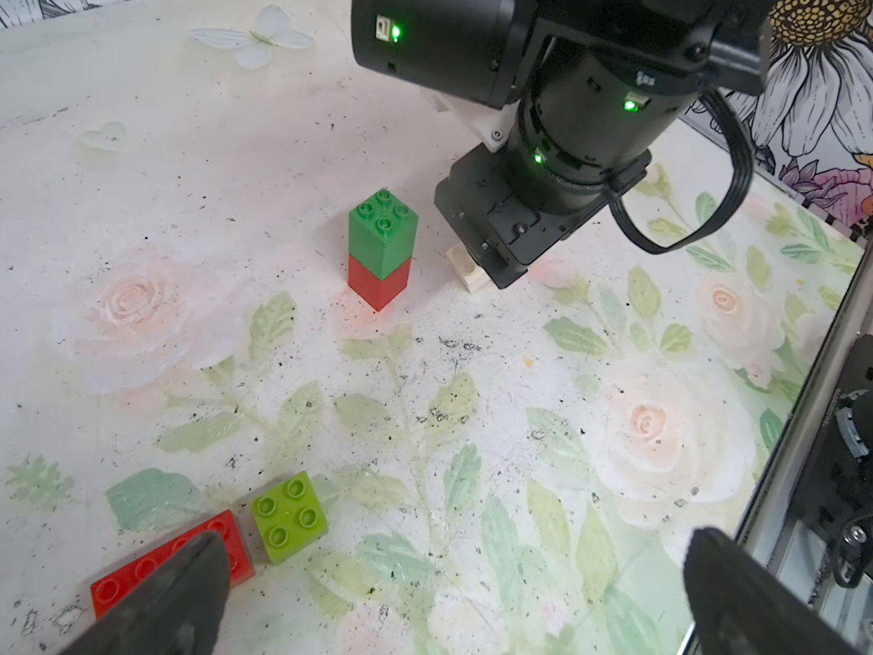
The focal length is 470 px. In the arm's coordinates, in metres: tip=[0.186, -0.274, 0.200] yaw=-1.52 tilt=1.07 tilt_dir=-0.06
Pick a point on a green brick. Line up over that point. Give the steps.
Green brick: pixel (288, 511)
Going straight down, the gripper lands at: (397, 604)
Gap right in the image ≈ -0.061 m
Gap up in the image ≈ 0.037 m
Image right, in the arm's axes = (cos(yaw), sin(yaw)) = (cos(-1.52), sin(-1.52)) = (0.051, -0.999)
Image up, in the arm's axes = (-sin(yaw), cos(yaw)) = (0.999, 0.051)
Move = gap right × image right + gap up × image up = -0.061 × (0.051, -0.999) + 0.037 × (0.999, 0.051) = (0.034, 0.063) m
Target = tip + move = (0.186, -0.274) + (0.034, 0.063) = (0.220, -0.211) m
Distance to move = √(0.034² + 0.063²) = 0.072 m
Lined up before moving (within 0.02 m)? 0.072 ≥ 0.02, so no
